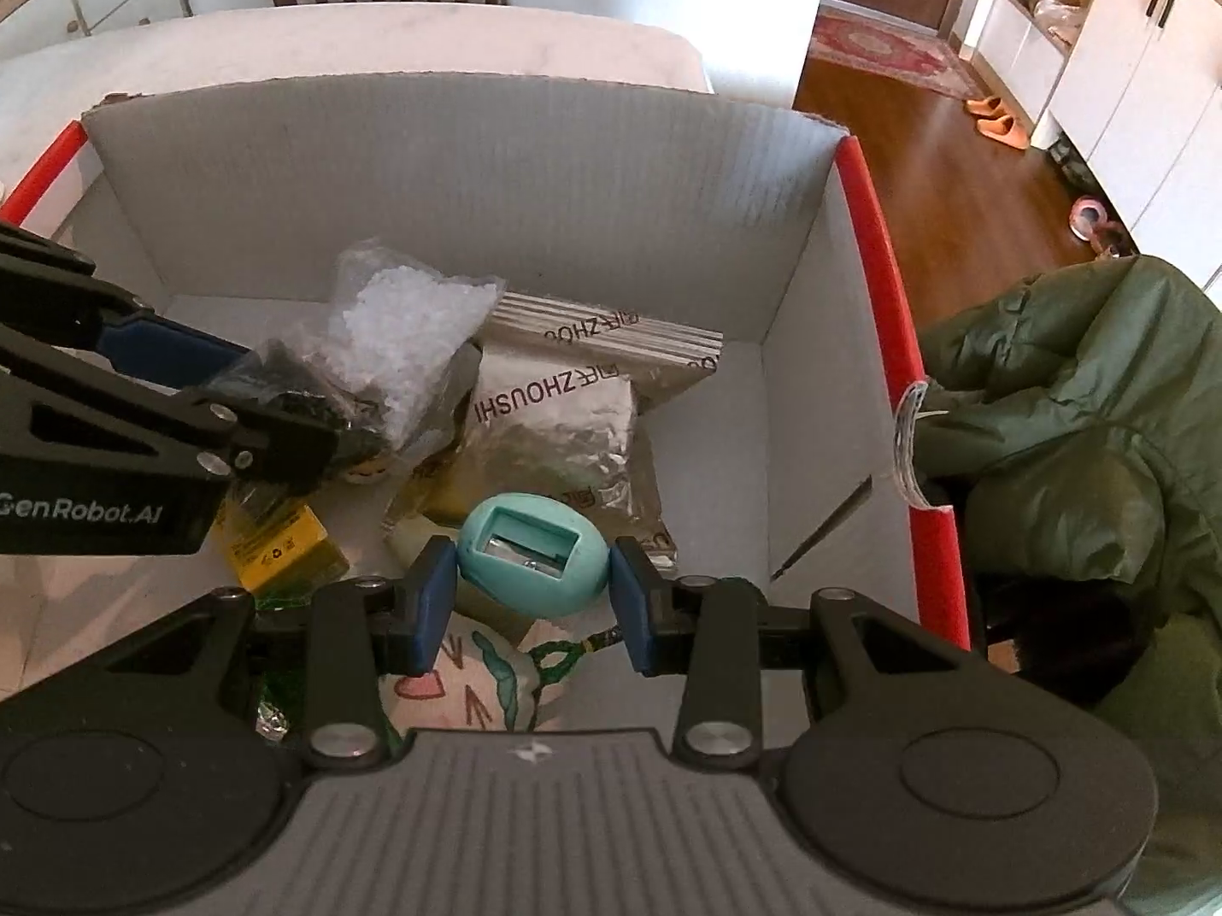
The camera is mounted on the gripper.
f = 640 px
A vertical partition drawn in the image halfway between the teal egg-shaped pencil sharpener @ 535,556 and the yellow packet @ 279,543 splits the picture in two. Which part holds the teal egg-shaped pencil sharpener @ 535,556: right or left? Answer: Right.
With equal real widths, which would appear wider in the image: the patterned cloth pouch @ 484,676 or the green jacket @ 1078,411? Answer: The patterned cloth pouch.
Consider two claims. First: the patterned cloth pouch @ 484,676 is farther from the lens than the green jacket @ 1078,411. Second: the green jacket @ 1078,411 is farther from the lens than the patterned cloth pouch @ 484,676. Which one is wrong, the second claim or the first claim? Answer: The first claim.
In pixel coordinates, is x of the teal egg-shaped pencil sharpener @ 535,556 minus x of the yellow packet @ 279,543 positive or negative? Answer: Positive.
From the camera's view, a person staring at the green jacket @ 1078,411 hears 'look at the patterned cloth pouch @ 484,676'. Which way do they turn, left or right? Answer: Left.
